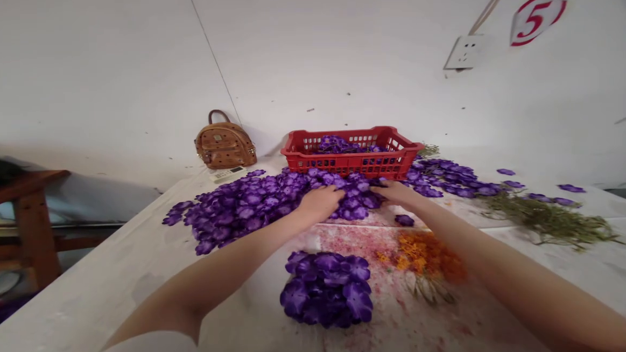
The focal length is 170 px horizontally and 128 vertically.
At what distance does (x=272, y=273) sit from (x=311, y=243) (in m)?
0.094

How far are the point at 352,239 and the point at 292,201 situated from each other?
179 millimetres

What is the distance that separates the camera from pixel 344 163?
1.571 ft

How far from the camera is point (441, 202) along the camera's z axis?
434 millimetres

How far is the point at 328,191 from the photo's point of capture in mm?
372

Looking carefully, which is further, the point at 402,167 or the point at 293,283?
the point at 402,167

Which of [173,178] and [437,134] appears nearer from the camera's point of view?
[437,134]

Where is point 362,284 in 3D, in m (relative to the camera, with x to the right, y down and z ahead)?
(0.077, 0.228, 0.275)

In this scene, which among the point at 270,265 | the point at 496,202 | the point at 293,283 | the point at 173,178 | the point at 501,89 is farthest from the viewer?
the point at 173,178

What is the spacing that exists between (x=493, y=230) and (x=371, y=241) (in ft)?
0.825

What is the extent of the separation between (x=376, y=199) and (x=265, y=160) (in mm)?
477

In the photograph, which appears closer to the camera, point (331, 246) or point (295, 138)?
point (331, 246)

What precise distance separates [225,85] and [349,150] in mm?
496

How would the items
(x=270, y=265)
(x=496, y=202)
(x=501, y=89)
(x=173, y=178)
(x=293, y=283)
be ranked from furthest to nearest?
(x=173, y=178)
(x=501, y=89)
(x=496, y=202)
(x=270, y=265)
(x=293, y=283)

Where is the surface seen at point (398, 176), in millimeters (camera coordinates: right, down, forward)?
(256, 1, 520)

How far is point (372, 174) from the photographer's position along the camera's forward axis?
50.9 centimetres

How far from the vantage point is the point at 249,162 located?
25.16 inches

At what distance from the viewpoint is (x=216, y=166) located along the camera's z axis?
0.623m

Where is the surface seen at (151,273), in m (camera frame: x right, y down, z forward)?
(-0.297, 0.238, 0.298)

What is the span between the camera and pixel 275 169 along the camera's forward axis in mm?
630

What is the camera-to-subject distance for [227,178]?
0.555 m

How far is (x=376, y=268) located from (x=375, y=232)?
0.290 ft

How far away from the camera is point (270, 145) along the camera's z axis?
695mm
